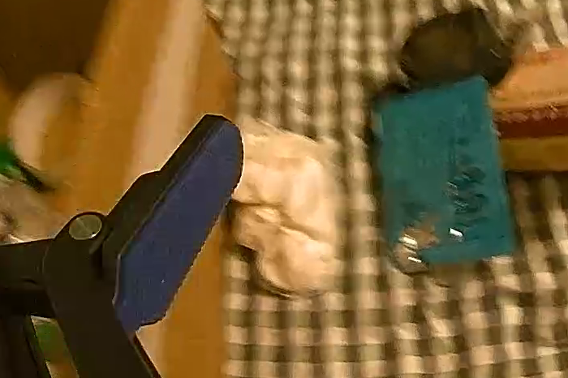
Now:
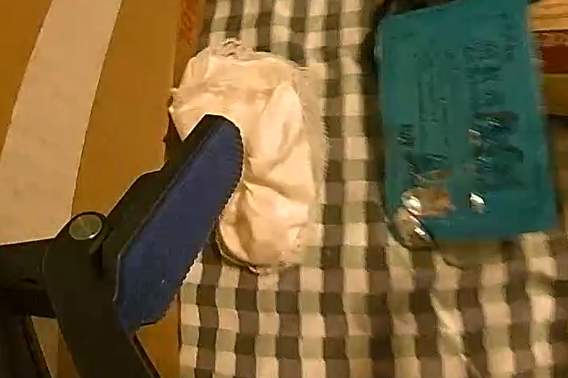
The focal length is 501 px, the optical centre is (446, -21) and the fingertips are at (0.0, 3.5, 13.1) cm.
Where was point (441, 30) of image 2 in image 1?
[422, 110]
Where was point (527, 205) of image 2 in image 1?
[493, 236]
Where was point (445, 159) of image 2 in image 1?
[431, 205]
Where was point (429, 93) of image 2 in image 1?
[416, 158]
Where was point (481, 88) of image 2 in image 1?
[456, 153]
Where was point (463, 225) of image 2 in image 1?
[447, 253]
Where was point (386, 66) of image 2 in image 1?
[382, 139]
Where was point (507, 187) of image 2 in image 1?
[478, 224]
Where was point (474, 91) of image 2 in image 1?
[450, 155]
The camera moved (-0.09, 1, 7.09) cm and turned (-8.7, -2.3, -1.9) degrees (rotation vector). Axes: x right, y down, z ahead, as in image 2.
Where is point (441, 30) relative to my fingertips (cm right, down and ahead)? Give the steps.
In image 1: (422, 110)
Lens distortion: small
Corrected for the turn = (422, 110) rotated by (8.7, 2.3, 1.9) degrees = (440, 31)
Parallax in x = 440 − 441 = -1 px, too small to triangulate
Depth by eye ≈ 20.3 cm
Right of the camera = (x − centre x) × depth / focal length = (441 − 446) × 20.3 / 501 = -0.2 cm
Down from the camera = (y − centre y) × depth / focal length = (30 − (-21)) × 20.3 / 501 = 2.1 cm
Offset = (right, down, depth) − fingertips = (-0.2, 2.1, 20.3) − (0.0, 3.5, 13.1) = (-0.2, -1.4, 7.2) cm
Between the fingers? no
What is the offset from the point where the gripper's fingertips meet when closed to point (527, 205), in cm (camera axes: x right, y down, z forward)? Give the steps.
In image 1: (493, 236)
Lens distortion: too large to triangulate
Depth by eye ≈ 16.3 cm
Right of the camera ≈ 2.9 cm
Down from the camera ≈ 8.0 cm
Offset = (right, down, depth) − fingertips = (2.9, 8.0, 16.3) − (0.0, 3.5, 13.1) = (2.9, 4.5, 3.2) cm
Between the fingers? no
